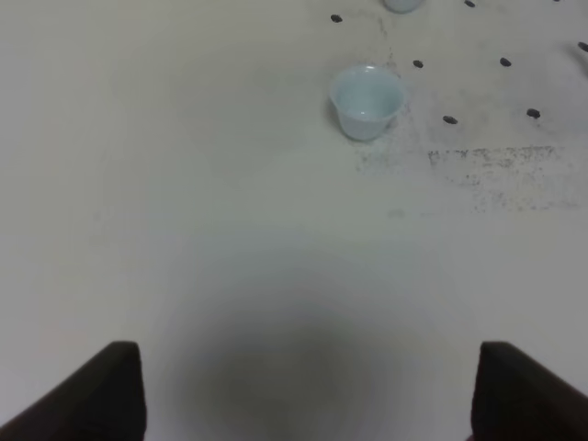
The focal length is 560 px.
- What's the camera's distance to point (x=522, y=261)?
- 15 inches
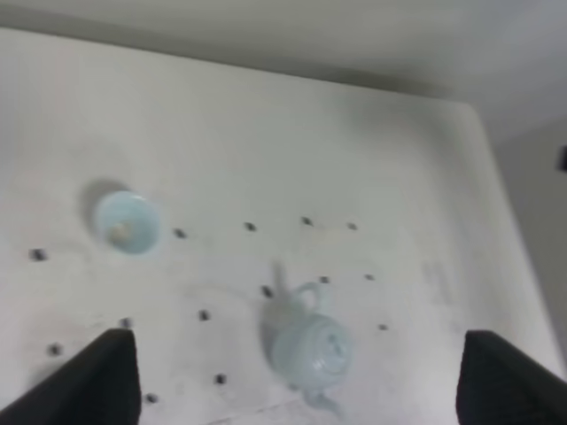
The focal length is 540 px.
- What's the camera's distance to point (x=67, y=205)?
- 19 inches
